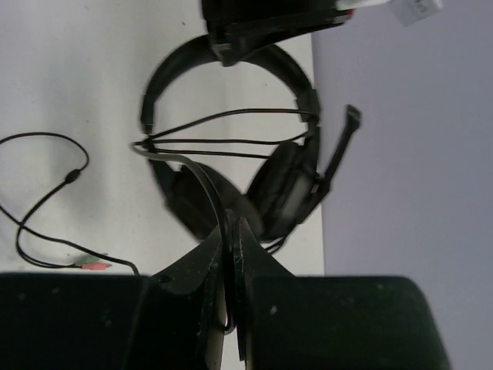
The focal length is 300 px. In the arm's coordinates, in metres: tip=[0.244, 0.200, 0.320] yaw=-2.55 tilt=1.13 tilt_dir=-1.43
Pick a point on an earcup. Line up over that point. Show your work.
Earcup: at (266, 189)
Going straight down, the gripper lands at: (75, 212)
Offset right in the picture ≈ 0.087 m
Offset up in the picture ≈ 0.024 m
Picture right, in the arm's axes = (cos(yaw), sin(yaw)) = (cos(-2.55), sin(-2.55)) = (-0.830, -0.558)
Picture up, in the arm's axes = (-sin(yaw), cos(yaw)) = (0.558, -0.830)
Move = offset right × picture right + offset up × picture up = 0.087 × (-0.830, -0.558) + 0.024 × (0.558, -0.830) = (-0.059, -0.068) m
New position = tip + move = (0.244, 0.200) + (-0.059, -0.068) = (0.185, 0.132) m
Distance to move = √((-0.059)² + (-0.068)²) = 0.090 m
Lined up to begin with (within 0.02 m)? 0.090 ≥ 0.02, so no
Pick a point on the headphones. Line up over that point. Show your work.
Headphones: at (283, 194)
Going straight down, the gripper lands at: (75, 212)
Offset right in the picture ≈ 0.096 m
Offset up in the picture ≈ 0.019 m
Picture right, in the arm's axes = (cos(yaw), sin(yaw)) = (cos(-2.55), sin(-2.55)) = (-0.830, -0.558)
Picture up, in the arm's axes = (-sin(yaw), cos(yaw)) = (0.558, -0.830)
Move = offset right × picture right + offset up × picture up = 0.096 × (-0.830, -0.558) + 0.019 × (0.558, -0.830) = (-0.069, -0.069) m
New position = tip + move = (0.244, 0.200) + (-0.069, -0.069) = (0.175, 0.131) m
Distance to move = √((-0.069)² + (-0.069)²) = 0.098 m
Lined up to begin with (within 0.02 m)? 0.098 ≥ 0.02, so no
